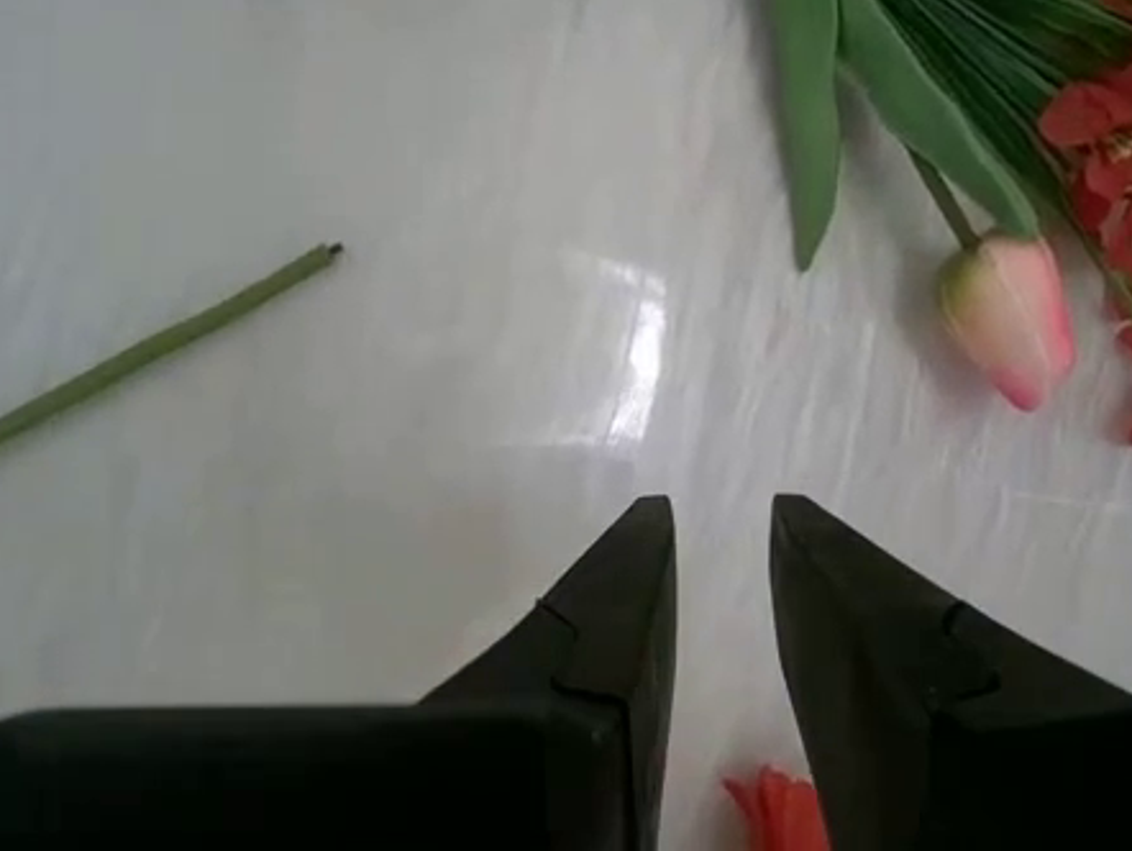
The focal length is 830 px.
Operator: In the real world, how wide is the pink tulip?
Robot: Roughly 2.9 centimeters.
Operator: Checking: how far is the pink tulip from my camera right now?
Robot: About 20.6 centimeters.
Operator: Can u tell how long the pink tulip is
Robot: Around 4.6 centimeters, longest side.
